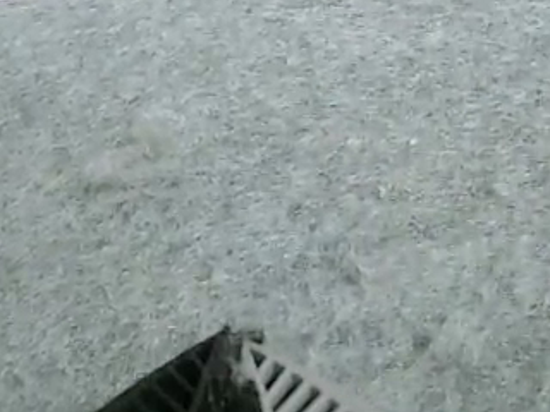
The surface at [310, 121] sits 0.304 metres from the camera.
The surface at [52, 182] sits 0.304 metres from the camera.
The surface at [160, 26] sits 0.376 metres from the camera.
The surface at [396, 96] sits 0.305 metres from the camera.
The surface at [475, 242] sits 0.244 metres from the camera.
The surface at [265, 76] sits 0.331 metres from the camera.
